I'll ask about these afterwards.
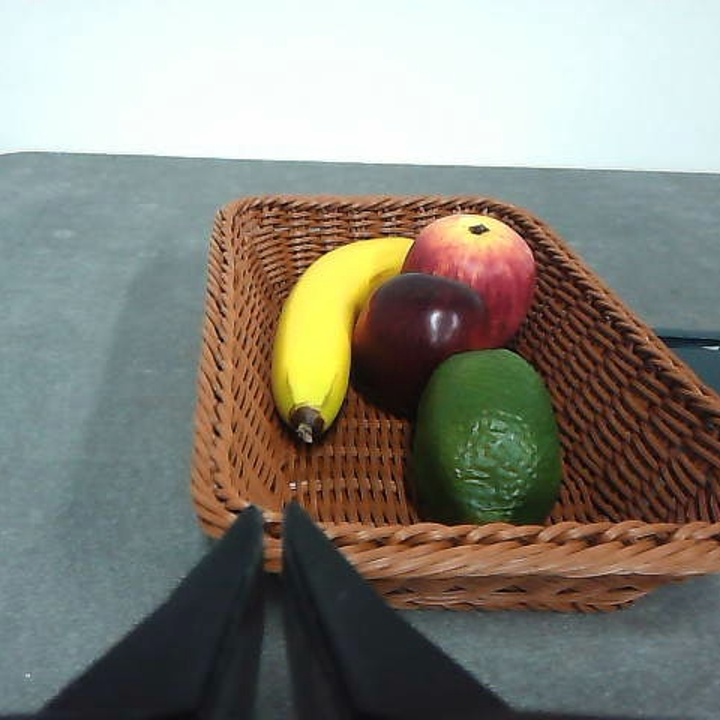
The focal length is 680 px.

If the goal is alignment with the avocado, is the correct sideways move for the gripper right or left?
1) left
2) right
2)
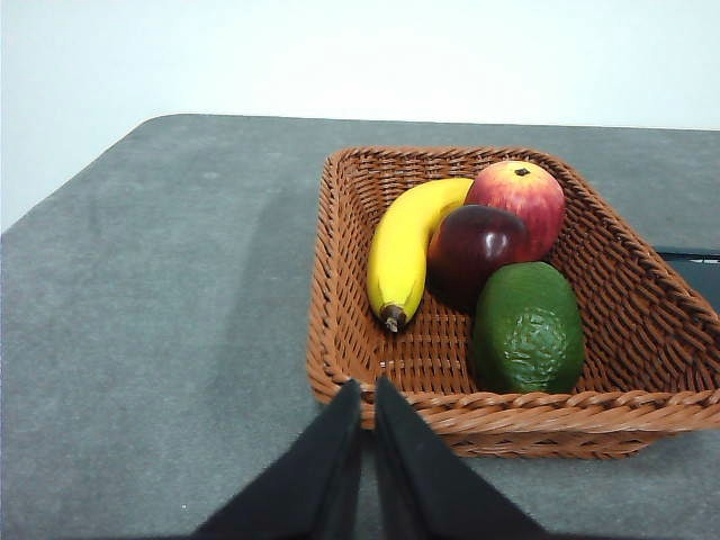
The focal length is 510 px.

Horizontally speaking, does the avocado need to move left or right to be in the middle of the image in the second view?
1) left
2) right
1)
